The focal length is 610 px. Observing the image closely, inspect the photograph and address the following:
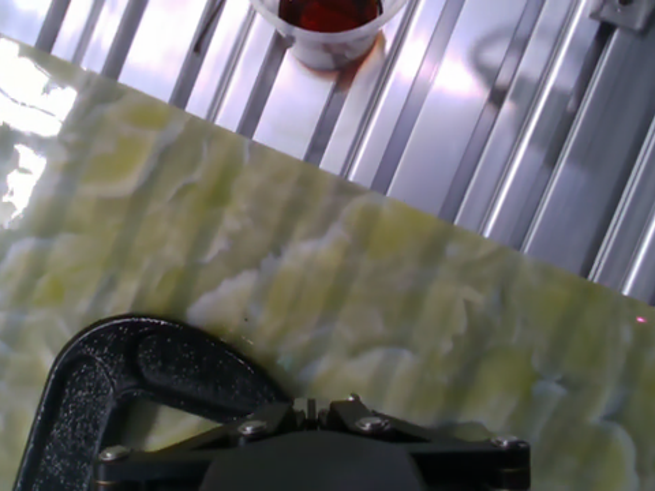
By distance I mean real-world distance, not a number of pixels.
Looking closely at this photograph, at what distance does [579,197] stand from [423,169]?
8.4cm

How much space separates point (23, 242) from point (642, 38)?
1.151 feet

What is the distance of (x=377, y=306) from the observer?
1.101ft

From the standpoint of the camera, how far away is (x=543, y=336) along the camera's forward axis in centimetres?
33.4

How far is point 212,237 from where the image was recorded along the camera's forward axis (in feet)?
1.103

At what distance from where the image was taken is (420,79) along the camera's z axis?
33.2cm

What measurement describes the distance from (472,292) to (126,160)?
0.202 metres

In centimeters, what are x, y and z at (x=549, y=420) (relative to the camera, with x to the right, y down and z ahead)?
(11.9, 9.4, 33.5)

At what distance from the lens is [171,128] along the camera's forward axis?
0.335 meters

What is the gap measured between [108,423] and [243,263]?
10.9cm

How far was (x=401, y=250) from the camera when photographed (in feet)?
1.096

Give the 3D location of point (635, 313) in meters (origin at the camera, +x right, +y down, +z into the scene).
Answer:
(0.164, 0.036, 0.332)

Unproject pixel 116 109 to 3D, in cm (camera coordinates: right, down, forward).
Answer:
(-11.5, -7.4, 33.6)

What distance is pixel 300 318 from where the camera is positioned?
13.26 inches

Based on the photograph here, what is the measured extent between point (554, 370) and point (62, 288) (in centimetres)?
27.1

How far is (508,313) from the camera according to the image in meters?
0.334

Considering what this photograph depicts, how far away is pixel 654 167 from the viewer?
33.1cm

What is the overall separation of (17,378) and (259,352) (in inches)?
5.32
